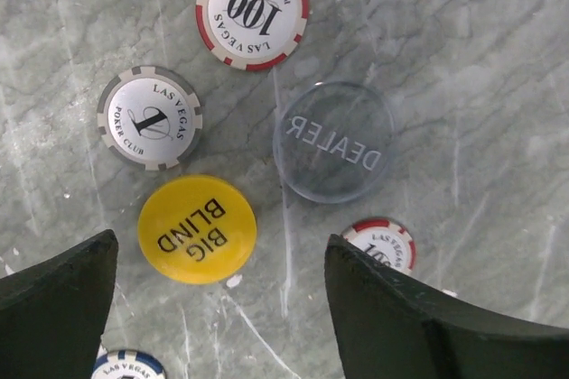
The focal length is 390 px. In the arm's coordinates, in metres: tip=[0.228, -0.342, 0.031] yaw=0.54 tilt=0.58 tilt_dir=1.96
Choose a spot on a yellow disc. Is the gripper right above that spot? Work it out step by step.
Yellow disc: pixel (196, 231)
Where the gripper would land: (218, 223)
Offset right in the picture: about -0.009 m
Offset up in the picture: about -0.004 m
Picture right, in the arm's axes = (cos(yaw), sin(yaw)) = (cos(0.54), sin(0.54)) = (0.858, 0.514)
Picture up, in the arm's axes = (-sin(yaw), cos(yaw)) = (-0.514, 0.858)
Move = offset right * picture right + offset up * picture up = -0.009 * (0.858, 0.514) + (-0.004) * (-0.514, 0.858) = (-0.006, -0.008) m
Target = tip + move = (0.228, -0.342) + (-0.006, -0.008) = (0.222, -0.350) m
Distance to move = sqrt((-0.006)^2 + (-0.008)^2) = 0.010 m
Lined up (within 0.02 m)? 0.010 < 0.02, so yes
